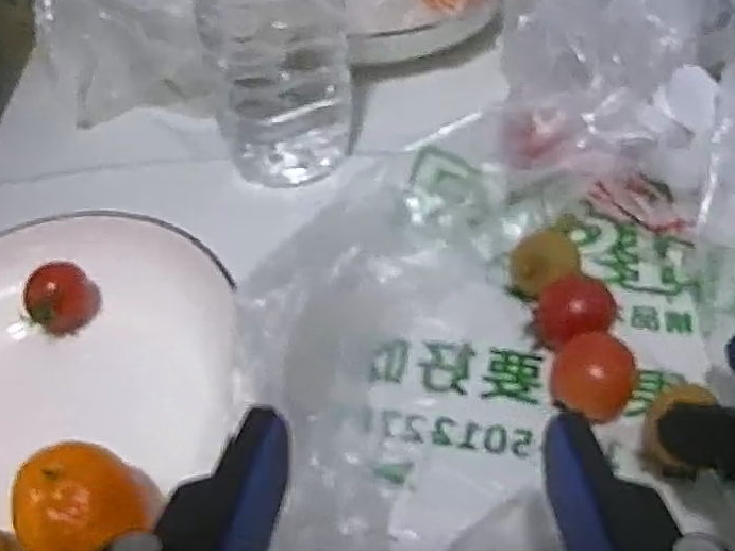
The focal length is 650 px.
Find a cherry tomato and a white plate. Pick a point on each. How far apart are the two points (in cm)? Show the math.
Cherry tomato: pixel (577, 304), depth ≈ 21.6 cm
White plate: pixel (139, 382), depth ≈ 21.9 cm
Offset in the image plane ≈ 15.7 cm
Depth offset = 21.9 - 21.6 = 0.3 cm
Straight-line distance = sqrt(offset in the image plane^2 + depth offset^2) = sqrt(15.7^2 + 0.3^2) = 15.7 cm
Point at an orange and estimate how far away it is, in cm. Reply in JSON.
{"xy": [81, 497], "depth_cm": 15.0}
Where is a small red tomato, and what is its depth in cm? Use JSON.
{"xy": [595, 372], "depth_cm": 19.5}
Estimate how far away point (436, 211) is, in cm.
25.1
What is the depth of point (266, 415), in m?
0.11
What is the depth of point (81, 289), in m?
0.23
